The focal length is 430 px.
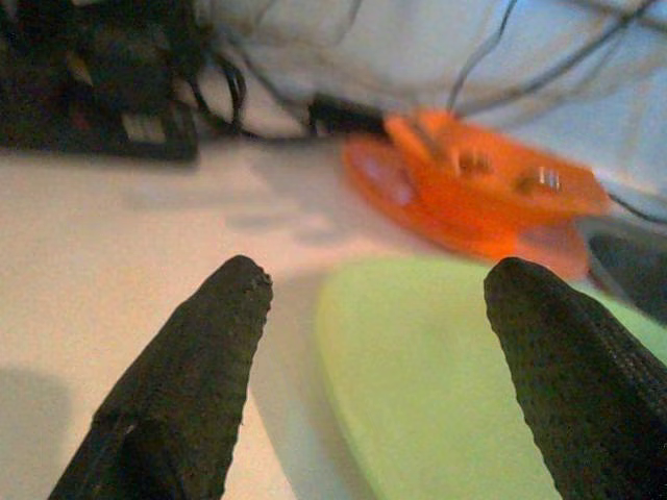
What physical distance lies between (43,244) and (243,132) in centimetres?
20.9

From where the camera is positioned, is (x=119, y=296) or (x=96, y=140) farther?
(x=96, y=140)

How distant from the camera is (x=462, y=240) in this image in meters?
0.32

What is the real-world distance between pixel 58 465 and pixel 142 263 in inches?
4.11

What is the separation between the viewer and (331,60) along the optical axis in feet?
1.67

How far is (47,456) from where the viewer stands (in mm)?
135

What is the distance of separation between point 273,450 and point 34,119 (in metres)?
0.25

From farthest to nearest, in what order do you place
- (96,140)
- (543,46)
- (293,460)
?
1. (543,46)
2. (96,140)
3. (293,460)

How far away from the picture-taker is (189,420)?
60 millimetres

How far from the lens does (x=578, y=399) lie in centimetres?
6.7

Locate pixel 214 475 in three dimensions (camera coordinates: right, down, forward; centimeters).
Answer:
(-2.0, 3.6, 6.8)

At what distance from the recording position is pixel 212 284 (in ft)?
0.28

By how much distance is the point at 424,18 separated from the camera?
1.556ft

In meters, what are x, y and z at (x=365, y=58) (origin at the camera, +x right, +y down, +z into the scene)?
(0.030, -0.232, 0.505)

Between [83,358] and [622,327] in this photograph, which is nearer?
[622,327]

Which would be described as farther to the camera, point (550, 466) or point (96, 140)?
point (96, 140)

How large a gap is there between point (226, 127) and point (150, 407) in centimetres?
34.5

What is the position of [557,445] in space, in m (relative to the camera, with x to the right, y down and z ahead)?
(0.037, 0.033, 0.073)

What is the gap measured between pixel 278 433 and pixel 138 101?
0.24 metres

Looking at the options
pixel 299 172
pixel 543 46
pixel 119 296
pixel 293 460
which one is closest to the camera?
pixel 293 460

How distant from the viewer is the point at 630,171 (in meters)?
0.54

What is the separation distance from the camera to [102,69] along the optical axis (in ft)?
0.87

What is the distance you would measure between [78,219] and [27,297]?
6.4 centimetres
